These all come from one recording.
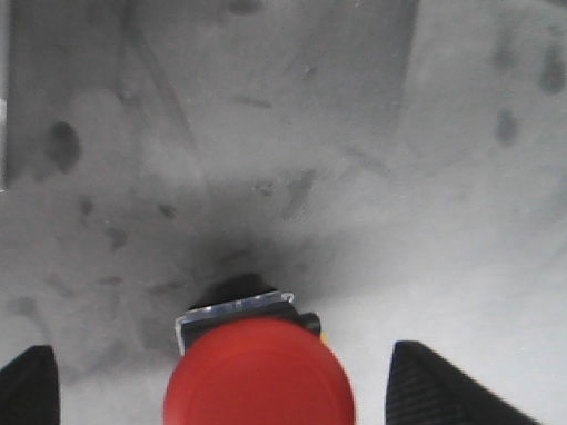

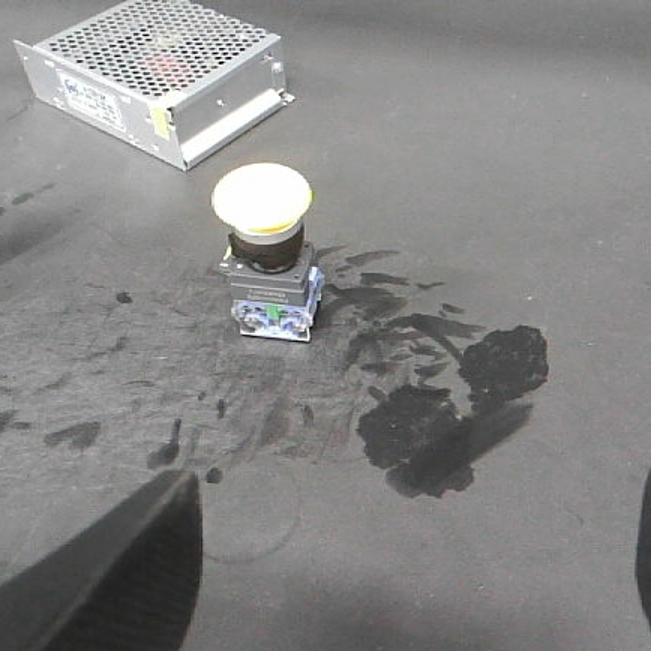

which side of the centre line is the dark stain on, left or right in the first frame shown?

Right

